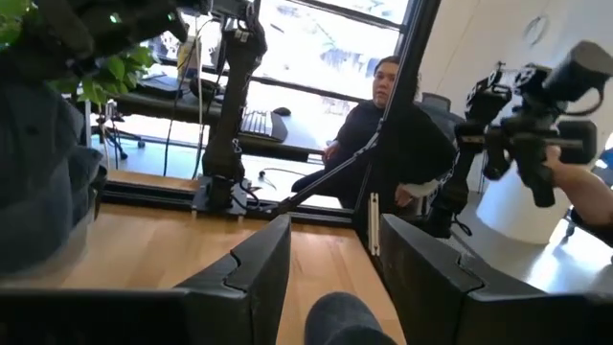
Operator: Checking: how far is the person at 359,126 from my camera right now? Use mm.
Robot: 1406 millimeters
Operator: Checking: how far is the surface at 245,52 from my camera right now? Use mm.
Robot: 625 millimeters
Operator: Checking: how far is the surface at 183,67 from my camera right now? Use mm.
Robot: 1321 millimeters
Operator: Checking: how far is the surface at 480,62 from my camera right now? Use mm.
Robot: 2932 millimeters
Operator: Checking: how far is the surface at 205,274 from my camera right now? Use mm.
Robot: 65 millimeters
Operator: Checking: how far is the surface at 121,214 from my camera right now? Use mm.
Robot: 661 millimeters
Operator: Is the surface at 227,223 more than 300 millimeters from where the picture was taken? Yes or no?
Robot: Yes
